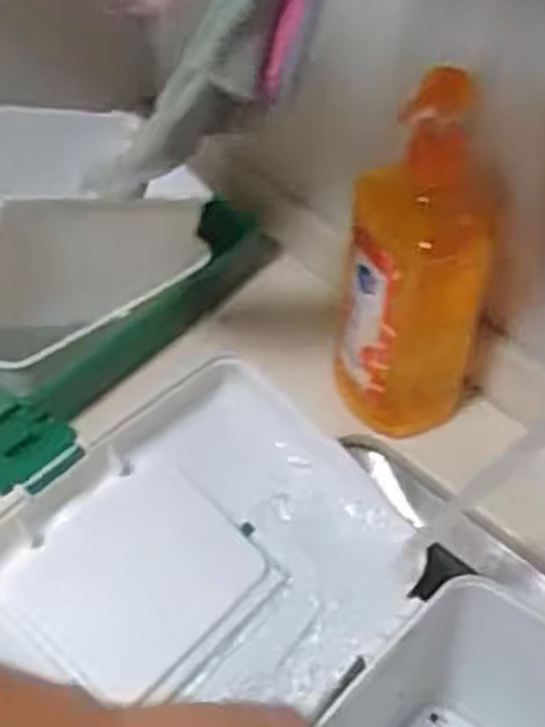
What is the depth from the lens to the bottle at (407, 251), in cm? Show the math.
Edge pixels: (446, 67), (397, 438)
True size across the line of sight ≈ 23.9 cm
Apparent size = √((446 - 397)² + (438 - 67)²) = 374 px
Focal length ≈ 950 px
Distance from the camera = focal length · true size / apparent size = 950 · 23.9 / 374 = 60.7 cm
